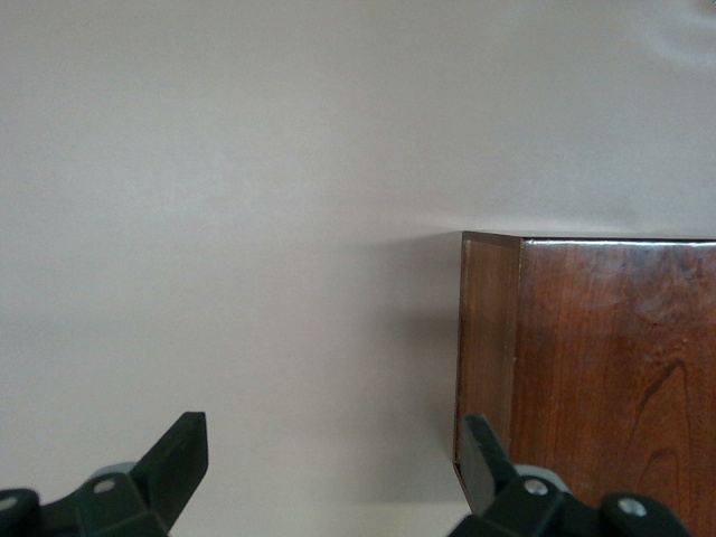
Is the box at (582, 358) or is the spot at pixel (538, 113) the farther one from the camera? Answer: the spot at pixel (538, 113)
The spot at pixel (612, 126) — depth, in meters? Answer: 0.586 m
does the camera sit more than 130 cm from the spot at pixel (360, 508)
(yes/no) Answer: no
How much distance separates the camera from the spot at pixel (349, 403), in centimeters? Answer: 62.6 cm
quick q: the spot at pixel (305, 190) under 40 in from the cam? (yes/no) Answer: yes
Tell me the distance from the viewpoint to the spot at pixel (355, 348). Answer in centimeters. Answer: 61.6 cm
